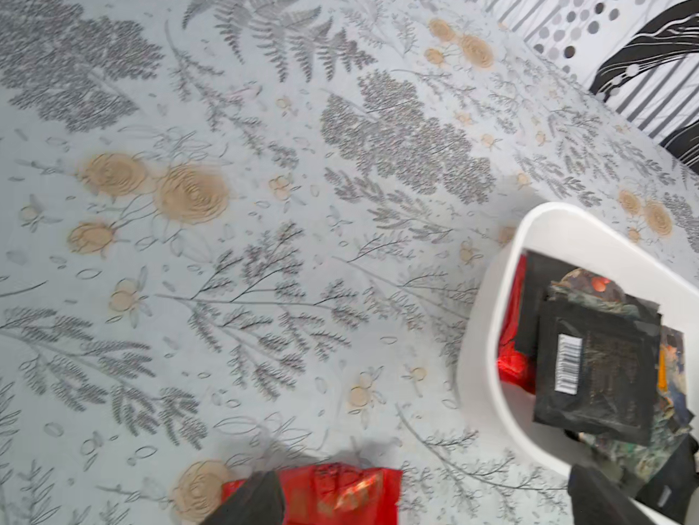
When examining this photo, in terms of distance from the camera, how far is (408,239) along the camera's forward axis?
0.895ft

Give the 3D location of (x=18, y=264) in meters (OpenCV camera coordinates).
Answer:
(-0.164, 0.002, 0.221)

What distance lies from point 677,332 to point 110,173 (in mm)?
427

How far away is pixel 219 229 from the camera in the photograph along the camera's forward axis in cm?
24.7

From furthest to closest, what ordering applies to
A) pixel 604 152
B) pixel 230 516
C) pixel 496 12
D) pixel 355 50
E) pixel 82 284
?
pixel 496 12 → pixel 604 152 → pixel 355 50 → pixel 82 284 → pixel 230 516

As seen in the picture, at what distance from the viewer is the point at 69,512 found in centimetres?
18.7

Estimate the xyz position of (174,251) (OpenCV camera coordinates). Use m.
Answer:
(-0.099, -0.005, 0.238)

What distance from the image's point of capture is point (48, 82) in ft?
0.85

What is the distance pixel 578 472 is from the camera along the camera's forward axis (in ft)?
0.26

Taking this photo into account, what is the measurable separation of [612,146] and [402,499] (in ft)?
1.31

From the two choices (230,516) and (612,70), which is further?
(612,70)

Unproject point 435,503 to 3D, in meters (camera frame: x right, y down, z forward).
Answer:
(0.053, 0.139, 0.213)

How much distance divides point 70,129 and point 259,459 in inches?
8.29

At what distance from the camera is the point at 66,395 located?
204 millimetres

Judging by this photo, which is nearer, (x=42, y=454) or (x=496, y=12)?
(x=42, y=454)

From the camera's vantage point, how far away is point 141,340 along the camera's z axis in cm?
21.8

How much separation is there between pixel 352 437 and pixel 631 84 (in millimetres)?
461

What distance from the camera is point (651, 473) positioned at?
205 millimetres

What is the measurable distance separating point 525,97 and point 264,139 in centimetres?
26.8

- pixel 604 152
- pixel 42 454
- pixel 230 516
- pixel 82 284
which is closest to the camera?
pixel 230 516

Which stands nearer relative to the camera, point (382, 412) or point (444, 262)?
point (382, 412)

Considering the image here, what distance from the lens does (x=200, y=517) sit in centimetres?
19.4

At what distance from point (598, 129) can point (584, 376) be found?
0.29 m
